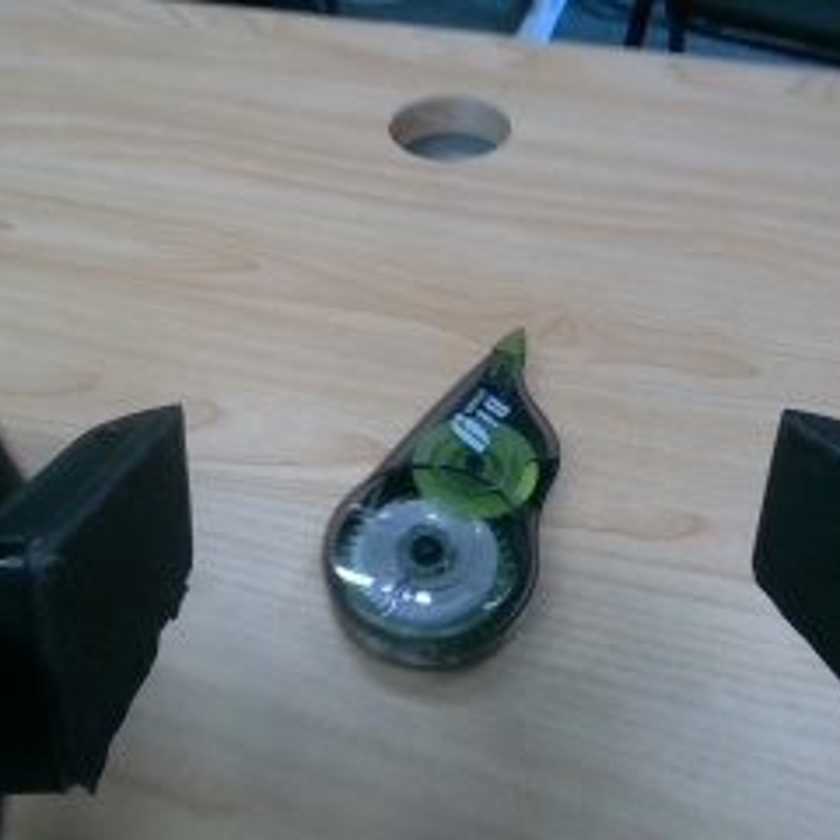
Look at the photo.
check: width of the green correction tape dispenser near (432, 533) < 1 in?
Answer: No
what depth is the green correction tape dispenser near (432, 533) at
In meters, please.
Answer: About 0.18 m
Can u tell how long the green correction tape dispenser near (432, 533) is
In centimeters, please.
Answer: About 7 cm
